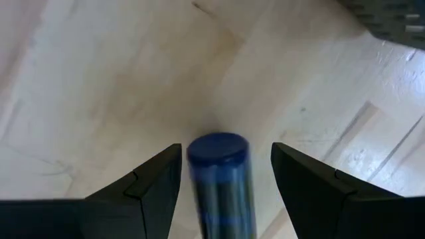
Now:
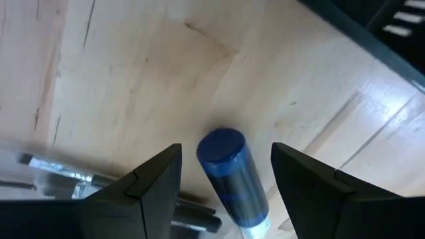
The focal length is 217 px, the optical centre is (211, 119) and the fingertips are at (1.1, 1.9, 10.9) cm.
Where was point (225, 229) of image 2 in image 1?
out of view
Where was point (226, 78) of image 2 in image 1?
[231, 71]
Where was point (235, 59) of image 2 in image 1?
[242, 50]
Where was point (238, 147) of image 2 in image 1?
[237, 152]
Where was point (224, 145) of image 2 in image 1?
[221, 146]
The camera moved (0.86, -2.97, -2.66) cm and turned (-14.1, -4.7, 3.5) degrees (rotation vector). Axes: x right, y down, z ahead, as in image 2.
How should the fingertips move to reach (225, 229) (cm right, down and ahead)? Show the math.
Same point in image 1: out of view, so can't triangulate
Depth ≈ 21.8 cm
Right of the camera = (x - centre x) · depth / focal length = (225 - 211) · 21.8 / 217 = 1.4 cm
Down from the camera = (y - centre y) · depth / focal length = (229 - 119) · 21.8 / 217 = 11.1 cm
From the fingertips = (right, down, depth) - fingertips = (1.4, 11.1, 21.8) - (1.1, 1.9, 10.9) = (0.3, 9.2, 10.9) cm
Is that point where the fingertips would close? no
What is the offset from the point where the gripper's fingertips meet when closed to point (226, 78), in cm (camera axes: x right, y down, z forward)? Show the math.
Same point in image 1: (231, 71)
Lens distortion: small
With the camera's turn undone = (231, 71) rotated by (14.1, 4.7, -3.5) degrees = (247, 8)
Disparity in y = 8 - 78 = -70 px
Pixels from centre = 8 - 119 = -111 px
Depth = (focal length · move down - pixels from centre · move ahead) / disparity = (217 · (-2.97) - (-111) · (-2.66)) / (-70) = (-644.49 - 295.26) / (-70) = -939.75 / (-70) = 13.4 cm
Right of the camera = (x - centre x) · depth / focal length = (226 - 211) · 13.4 / 217 = 0.9 cm
Down from the camera = (y - centre y) · depth / focal length = (78 - 119) · 13.4 / 217 = -2.5 cm
From the fingertips = (right, down, depth) - fingertips = (0.9, -2.5, 13.4) - (1.1, 1.9, 10.9) = (-0.2, -4.4, 2.5) cm
Is that point where the fingertips would close? no
